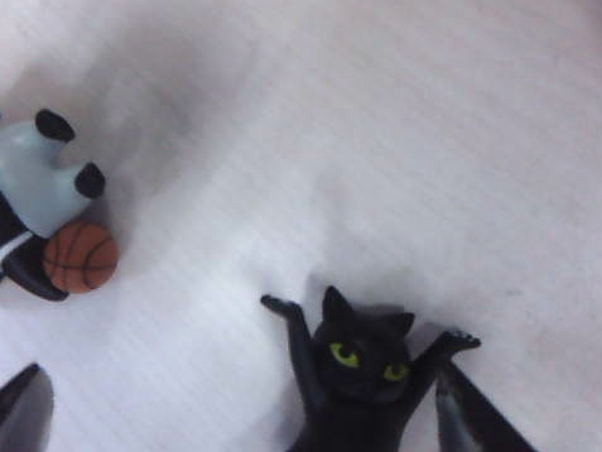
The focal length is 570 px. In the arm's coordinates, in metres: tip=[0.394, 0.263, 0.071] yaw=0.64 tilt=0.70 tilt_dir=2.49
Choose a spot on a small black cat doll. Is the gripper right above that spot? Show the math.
Small black cat doll: at (361, 385)
Where the gripper would land: (279, 344)
Error right in the image ≈ 0.018 m
Error up in the image ≈ -0.005 m
Image right, in the arm's axes = (cos(yaw), sin(yaw)) = (cos(0.64), sin(0.64)) = (0.802, 0.597)
Image up, in the arm's axes = (-sin(yaw), cos(yaw)) = (-0.597, 0.802)
Move = error right * image right + error up * image up = 0.018 * (0.802, 0.597) + (-0.005) * (-0.597, 0.802) = (0.017, 0.007) m
Target = tip + move = (0.394, 0.263) + (0.017, 0.007) = (0.411, 0.270) m
Distance to move = sqrt(0.017^2 + 0.007^2) = 0.018 m
Lined up (within 0.02 m)? 0.018 < 0.02, so yes
